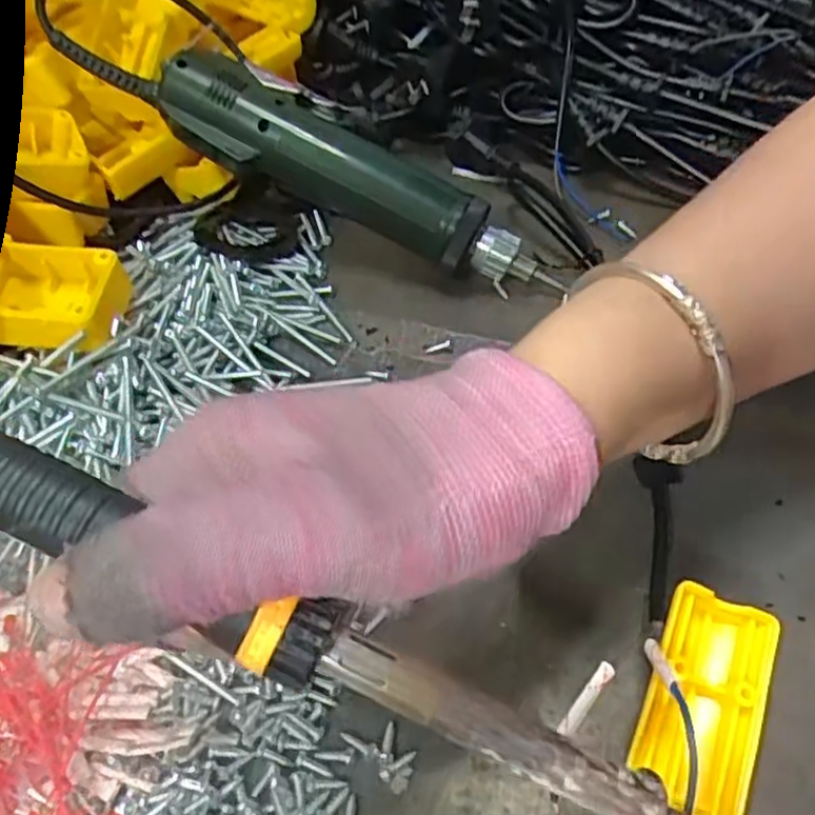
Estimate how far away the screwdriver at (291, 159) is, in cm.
39.3
